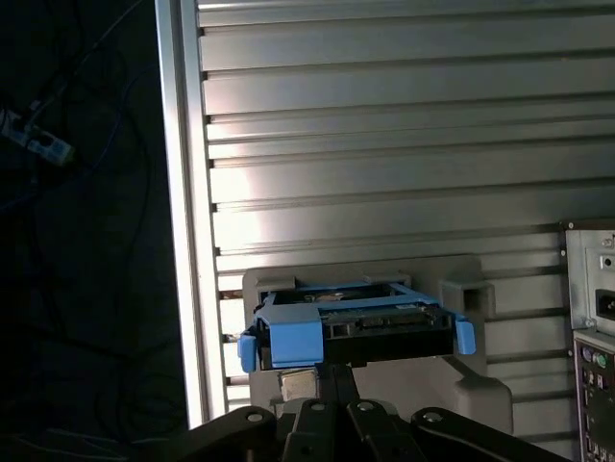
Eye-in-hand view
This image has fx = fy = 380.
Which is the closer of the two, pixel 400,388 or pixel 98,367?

pixel 400,388

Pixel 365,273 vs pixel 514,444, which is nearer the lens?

pixel 514,444

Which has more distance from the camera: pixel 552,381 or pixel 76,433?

pixel 76,433

